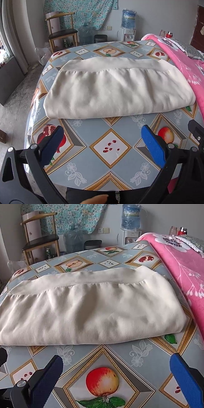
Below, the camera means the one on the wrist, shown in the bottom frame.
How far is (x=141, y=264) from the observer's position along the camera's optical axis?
46.8cm

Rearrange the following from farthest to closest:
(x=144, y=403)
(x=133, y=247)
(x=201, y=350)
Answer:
(x=133, y=247) > (x=201, y=350) > (x=144, y=403)

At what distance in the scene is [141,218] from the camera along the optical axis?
1.602 meters

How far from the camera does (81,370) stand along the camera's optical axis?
217mm

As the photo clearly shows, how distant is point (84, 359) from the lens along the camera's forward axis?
0.233 metres

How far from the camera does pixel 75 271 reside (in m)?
0.485

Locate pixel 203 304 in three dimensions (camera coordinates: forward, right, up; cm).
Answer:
(29.3, 28.0, 1.1)

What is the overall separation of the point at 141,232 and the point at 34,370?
2.106m

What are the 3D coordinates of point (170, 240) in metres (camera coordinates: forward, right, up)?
(0.691, 0.419, 0.434)

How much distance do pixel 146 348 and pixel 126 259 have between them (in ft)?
1.328

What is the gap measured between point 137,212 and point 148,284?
63.34 inches

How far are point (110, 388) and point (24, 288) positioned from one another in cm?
39.9

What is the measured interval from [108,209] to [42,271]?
1.636m

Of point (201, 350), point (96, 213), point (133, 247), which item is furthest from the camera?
point (96, 213)

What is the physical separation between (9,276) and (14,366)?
1.723 metres

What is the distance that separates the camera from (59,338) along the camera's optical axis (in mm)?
231

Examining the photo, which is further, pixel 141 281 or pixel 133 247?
pixel 133 247

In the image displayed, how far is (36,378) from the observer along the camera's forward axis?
0.073m

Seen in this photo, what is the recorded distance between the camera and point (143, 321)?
0.799 ft

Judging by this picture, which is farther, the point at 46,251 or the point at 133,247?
the point at 46,251

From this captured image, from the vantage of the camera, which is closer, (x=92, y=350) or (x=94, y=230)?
(x=92, y=350)

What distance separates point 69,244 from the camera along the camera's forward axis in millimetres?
1696

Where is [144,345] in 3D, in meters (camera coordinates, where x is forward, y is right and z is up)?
(0.247, 0.084, -0.079)
